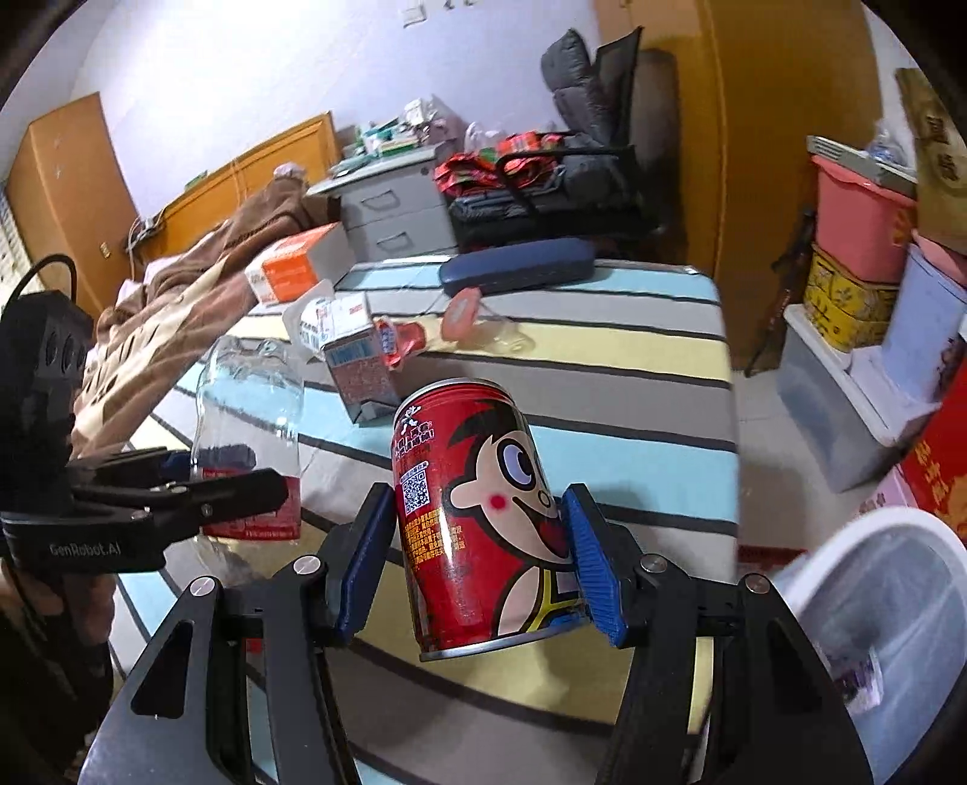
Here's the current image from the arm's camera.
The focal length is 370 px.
> Grasp planning: width of the red drink can?
Probably around 1.7 inches.
> Distance from camera: which is greater, the red drink can or the small carton?
That would be the small carton.
> Give me the direct distance from the small carton at pixel x=357, y=369 to the red drink can at pixel x=478, y=514.
Somewhere around 6.0 inches.
